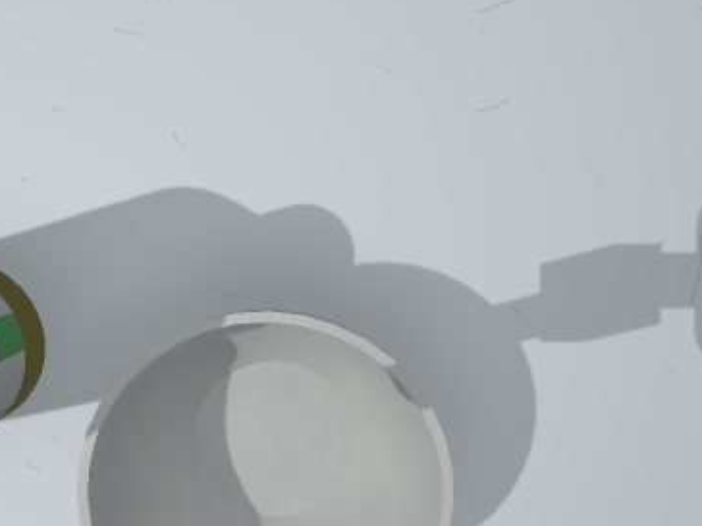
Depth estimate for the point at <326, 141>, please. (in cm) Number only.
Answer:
20.2
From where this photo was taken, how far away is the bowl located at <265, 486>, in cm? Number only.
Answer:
20.7
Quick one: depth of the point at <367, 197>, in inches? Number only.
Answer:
8.1
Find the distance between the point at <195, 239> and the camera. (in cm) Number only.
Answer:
20.2
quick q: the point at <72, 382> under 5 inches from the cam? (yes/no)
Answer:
No.
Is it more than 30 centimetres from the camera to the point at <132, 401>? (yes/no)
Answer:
No.
